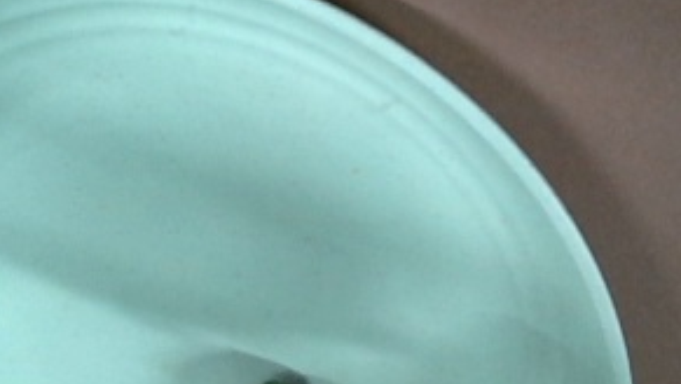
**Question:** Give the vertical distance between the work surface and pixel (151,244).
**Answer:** 0.0 centimetres

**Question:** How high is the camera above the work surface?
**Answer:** 17.4 centimetres

